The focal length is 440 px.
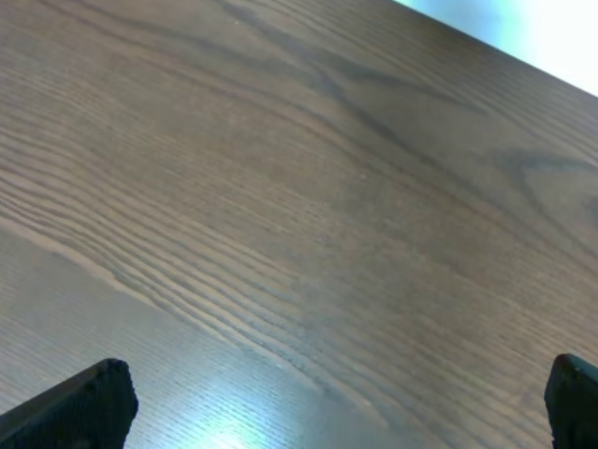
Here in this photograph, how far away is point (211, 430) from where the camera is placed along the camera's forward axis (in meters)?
0.37

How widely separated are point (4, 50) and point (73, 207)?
0.17m

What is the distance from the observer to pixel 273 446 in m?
0.36

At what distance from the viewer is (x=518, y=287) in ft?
1.23

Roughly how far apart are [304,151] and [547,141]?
0.23 m

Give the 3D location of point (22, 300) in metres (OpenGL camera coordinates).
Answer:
(-0.238, -0.066, -0.391)

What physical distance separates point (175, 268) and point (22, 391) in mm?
160

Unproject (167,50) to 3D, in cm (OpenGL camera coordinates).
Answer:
(-12.5, 16.6, -42.5)

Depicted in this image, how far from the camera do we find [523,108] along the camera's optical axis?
40.0 centimetres

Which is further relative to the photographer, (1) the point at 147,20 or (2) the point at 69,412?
(1) the point at 147,20

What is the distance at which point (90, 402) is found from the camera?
0.08 metres

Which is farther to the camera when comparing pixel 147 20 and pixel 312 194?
pixel 147 20

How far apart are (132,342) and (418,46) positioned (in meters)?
0.38

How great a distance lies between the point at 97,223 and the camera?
399 millimetres

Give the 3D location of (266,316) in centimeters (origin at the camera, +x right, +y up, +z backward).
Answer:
(-2.7, -7.9, -37.9)

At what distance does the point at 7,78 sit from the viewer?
427mm

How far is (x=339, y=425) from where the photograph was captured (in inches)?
14.24

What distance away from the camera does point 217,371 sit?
1.225 feet

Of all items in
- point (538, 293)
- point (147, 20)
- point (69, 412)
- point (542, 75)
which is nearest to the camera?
point (69, 412)

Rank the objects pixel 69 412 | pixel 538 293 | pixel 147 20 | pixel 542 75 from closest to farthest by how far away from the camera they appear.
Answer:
pixel 69 412 → pixel 538 293 → pixel 542 75 → pixel 147 20

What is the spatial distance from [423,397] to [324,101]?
0.28m

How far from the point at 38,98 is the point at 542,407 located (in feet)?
1.74

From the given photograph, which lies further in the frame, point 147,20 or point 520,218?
point 147,20
